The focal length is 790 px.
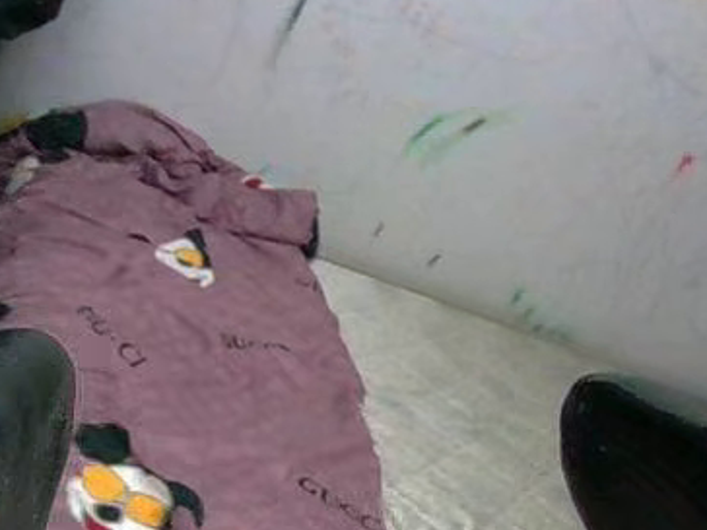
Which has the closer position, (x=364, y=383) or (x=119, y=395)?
(x=119, y=395)

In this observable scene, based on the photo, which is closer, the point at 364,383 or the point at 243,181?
the point at 364,383

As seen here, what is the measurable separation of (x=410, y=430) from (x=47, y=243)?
494mm

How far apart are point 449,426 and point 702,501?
978 millimetres

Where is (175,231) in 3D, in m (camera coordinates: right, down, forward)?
(-0.239, -0.044, 1.047)

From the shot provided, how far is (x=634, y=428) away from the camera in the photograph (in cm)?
8.9

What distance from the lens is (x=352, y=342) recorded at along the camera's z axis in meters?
1.12

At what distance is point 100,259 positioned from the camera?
91.0cm

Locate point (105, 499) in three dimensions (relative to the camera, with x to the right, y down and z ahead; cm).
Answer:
(-19.9, 18.9, 60.5)

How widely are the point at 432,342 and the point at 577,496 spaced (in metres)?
1.16

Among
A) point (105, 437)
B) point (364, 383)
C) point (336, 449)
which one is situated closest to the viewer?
point (105, 437)

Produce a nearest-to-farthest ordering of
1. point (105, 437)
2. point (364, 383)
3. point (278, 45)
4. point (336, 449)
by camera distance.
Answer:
point (105, 437) → point (336, 449) → point (364, 383) → point (278, 45)

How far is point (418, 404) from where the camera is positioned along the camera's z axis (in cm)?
104.2

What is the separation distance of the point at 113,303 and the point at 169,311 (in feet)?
0.23

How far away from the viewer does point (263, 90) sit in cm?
126.7

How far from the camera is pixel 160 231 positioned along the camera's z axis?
1029 mm

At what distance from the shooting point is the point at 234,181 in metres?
1.25

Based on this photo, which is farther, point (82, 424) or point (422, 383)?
point (422, 383)

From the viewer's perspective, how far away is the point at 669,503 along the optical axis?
0.08m

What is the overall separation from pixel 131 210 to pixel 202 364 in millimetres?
307

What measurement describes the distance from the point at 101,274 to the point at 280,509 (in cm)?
36.5

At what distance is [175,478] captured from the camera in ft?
2.16

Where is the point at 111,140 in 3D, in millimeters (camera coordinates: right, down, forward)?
(-357, -183, 1151)
